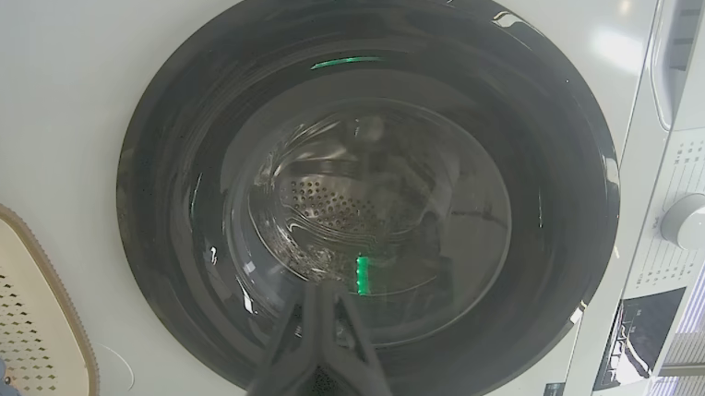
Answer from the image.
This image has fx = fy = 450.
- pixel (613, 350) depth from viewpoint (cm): 53.1
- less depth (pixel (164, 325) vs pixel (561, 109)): pixel (561, 109)
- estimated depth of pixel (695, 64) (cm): 39.2
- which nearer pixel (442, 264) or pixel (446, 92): pixel (446, 92)
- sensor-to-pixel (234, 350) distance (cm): 50.3
